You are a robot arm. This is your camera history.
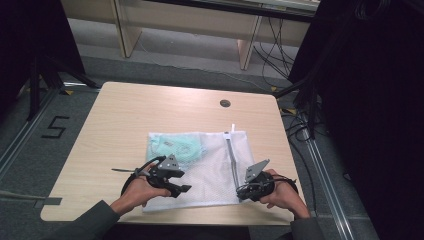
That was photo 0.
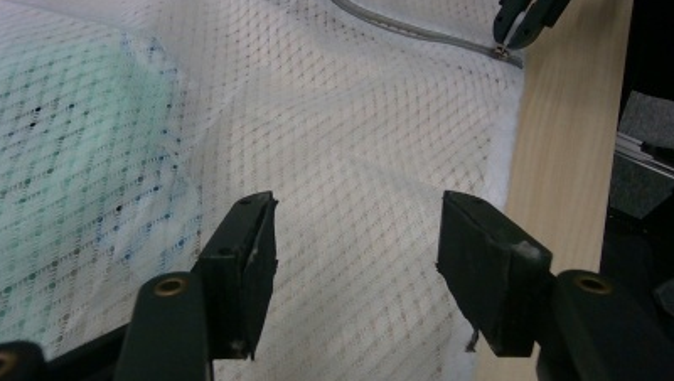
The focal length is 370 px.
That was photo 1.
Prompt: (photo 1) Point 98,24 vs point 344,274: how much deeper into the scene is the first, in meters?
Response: Point 98,24 is more remote from the camera than point 344,274 by 0.028 metres.

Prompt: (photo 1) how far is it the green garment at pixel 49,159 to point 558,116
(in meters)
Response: Taking depth into account, the green garment at pixel 49,159 and point 558,116 are 0.265 metres apart.

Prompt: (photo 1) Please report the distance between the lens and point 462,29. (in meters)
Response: Point 462,29 sits 0.249 metres from the camera.

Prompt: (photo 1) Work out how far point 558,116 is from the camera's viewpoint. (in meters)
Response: The depth of point 558,116 is 0.225 metres.

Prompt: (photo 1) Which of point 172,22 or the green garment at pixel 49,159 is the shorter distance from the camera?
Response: Comparing point 172,22 with the green garment at pixel 49,159, the nearer to the camera is the green garment at pixel 49,159.

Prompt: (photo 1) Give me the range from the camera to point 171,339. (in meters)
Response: The camera sees point 171,339 at a depth of 0.053 metres.

